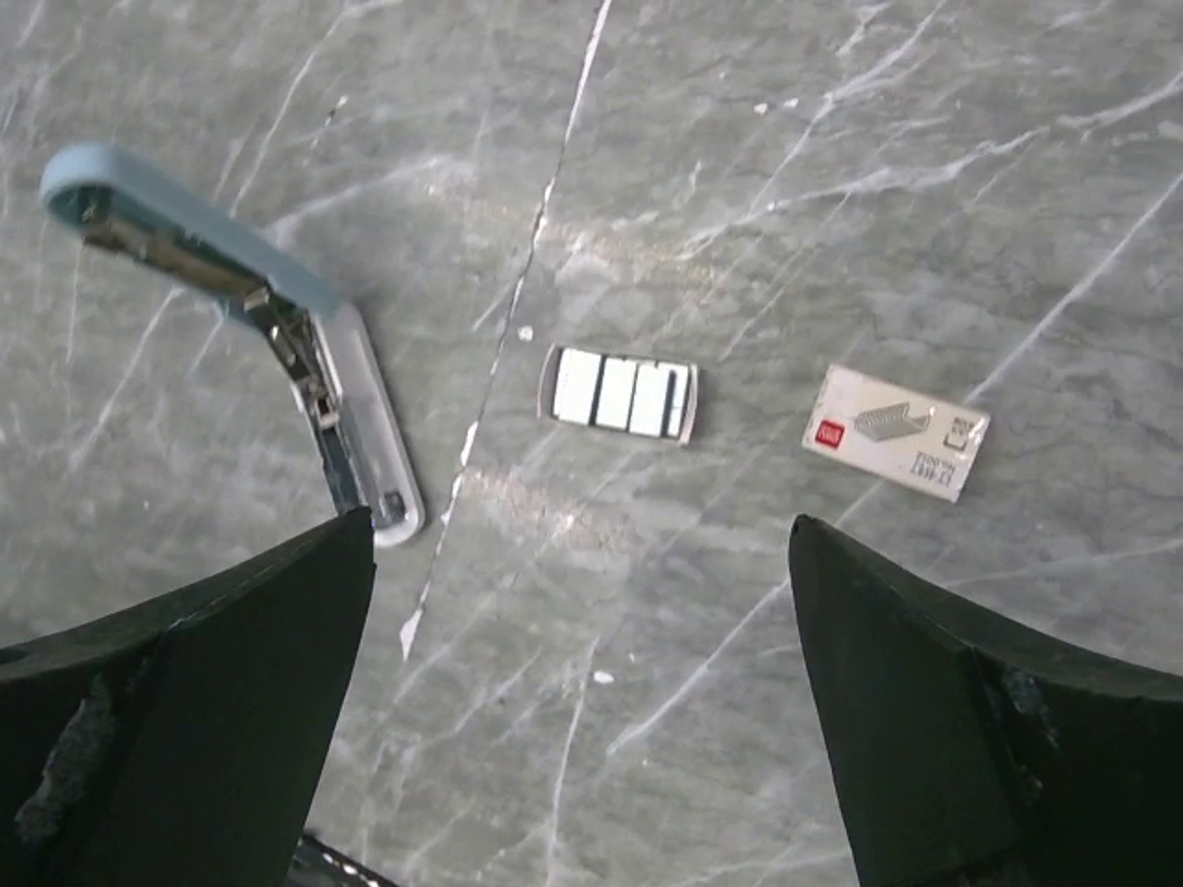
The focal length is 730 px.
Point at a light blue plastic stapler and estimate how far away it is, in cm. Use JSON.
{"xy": [113, 198], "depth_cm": 21.1}
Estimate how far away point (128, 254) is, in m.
0.227
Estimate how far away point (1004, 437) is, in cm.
25.3
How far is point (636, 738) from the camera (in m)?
0.295
